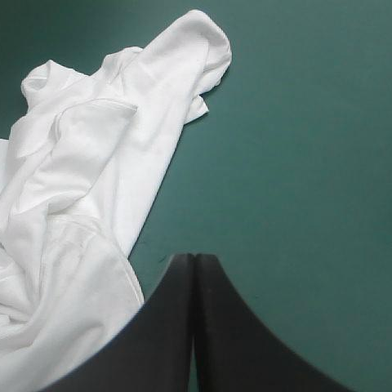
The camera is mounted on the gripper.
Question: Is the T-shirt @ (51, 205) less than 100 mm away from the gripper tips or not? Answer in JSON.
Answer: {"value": false}

